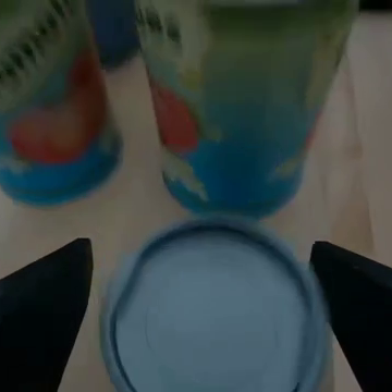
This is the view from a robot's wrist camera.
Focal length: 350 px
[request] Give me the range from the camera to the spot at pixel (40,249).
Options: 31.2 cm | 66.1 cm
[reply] 31.2 cm
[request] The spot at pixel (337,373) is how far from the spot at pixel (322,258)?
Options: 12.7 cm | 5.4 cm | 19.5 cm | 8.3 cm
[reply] 19.5 cm
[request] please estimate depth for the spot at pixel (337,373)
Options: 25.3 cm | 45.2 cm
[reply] 25.3 cm
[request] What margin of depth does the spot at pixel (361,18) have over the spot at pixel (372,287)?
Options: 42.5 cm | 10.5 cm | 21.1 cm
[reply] 42.5 cm
